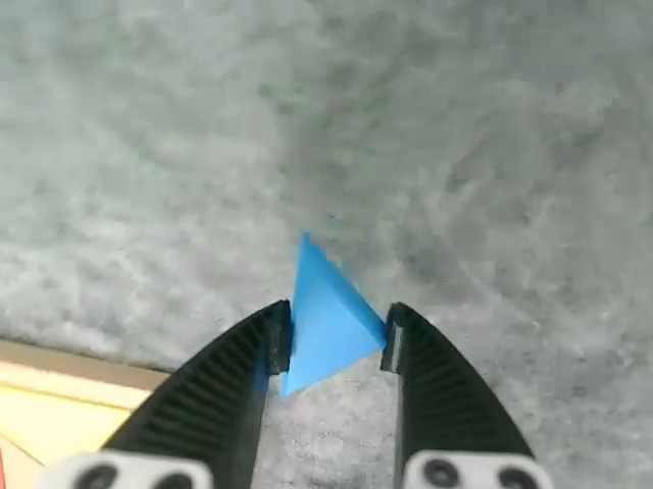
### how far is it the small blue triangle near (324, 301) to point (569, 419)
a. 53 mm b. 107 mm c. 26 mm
b

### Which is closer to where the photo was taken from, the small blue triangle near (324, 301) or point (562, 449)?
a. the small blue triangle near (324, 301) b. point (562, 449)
a

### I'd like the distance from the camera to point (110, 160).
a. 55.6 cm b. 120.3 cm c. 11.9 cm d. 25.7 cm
c

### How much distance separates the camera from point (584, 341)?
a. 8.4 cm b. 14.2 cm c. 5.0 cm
b

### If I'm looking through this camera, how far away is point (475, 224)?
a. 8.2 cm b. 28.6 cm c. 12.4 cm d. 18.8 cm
c

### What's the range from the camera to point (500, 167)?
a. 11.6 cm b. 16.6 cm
a

